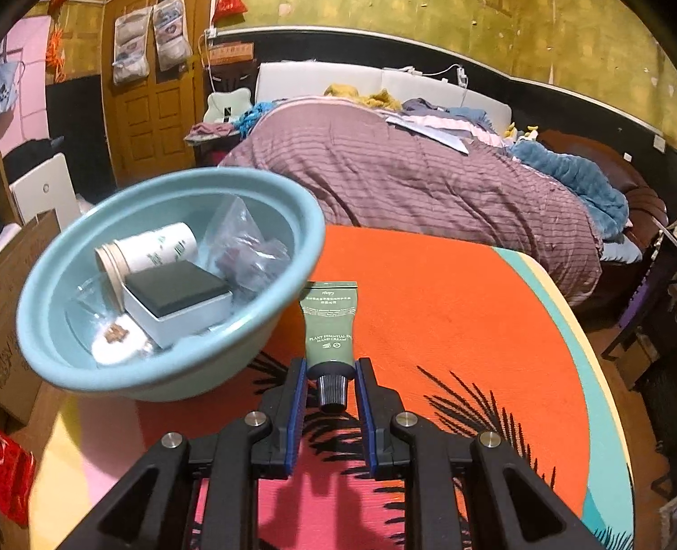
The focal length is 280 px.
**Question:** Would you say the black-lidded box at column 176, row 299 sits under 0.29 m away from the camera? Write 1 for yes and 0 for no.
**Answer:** 1

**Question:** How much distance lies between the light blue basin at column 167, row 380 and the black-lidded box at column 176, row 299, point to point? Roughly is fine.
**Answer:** 0.10 m

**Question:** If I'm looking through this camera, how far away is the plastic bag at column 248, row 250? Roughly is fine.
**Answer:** 0.20 m

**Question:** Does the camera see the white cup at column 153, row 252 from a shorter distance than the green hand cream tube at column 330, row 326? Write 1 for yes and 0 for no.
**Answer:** 0

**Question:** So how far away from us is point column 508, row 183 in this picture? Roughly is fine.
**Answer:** 0.60 m

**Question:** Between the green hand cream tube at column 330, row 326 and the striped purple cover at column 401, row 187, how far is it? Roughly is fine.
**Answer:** 0.49 m

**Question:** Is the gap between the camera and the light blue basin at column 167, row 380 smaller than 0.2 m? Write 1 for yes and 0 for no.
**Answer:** 1

